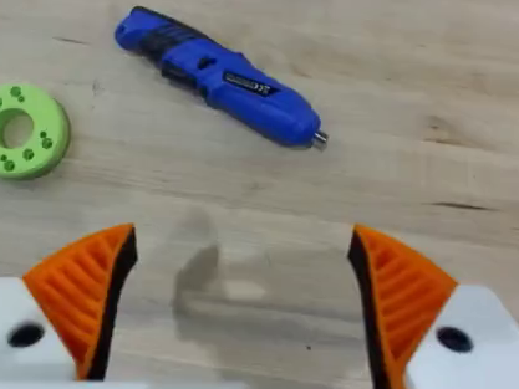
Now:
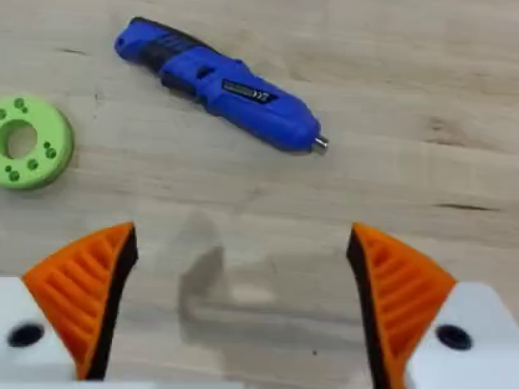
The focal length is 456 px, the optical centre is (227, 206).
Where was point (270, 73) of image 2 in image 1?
[270, 67]
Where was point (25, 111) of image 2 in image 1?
[21, 100]
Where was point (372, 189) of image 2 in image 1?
[370, 186]
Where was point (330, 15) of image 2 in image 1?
[331, 11]
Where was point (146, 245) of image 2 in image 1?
[143, 239]
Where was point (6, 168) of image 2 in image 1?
[2, 157]
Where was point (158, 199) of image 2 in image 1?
[155, 192]
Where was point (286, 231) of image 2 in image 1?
[283, 227]
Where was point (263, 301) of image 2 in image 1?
[258, 296]
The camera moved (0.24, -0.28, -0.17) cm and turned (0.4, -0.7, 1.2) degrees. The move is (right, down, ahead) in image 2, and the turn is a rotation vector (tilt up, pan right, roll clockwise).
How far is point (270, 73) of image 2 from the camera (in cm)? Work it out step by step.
Match in image 1: (270, 67)
Lens distortion: small
Corrected for the turn = (270, 67) rotated by (-0.4, 0.7, -1.2) degrees = (273, 69)
Parallax in y = 69 - 73 = -4 px, too small to triangulate
Depth by eye ~ 44.7 cm
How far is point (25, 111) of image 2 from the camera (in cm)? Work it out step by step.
Match in image 1: (21, 100)
Lens distortion: small
Corrected for the turn = (21, 100) rotated by (-0.4, 0.7, -1.2) degrees = (26, 108)
Parallax in y = 108 - 111 = -3 px, too small to triangulate
Depth by eye ~ 42.3 cm
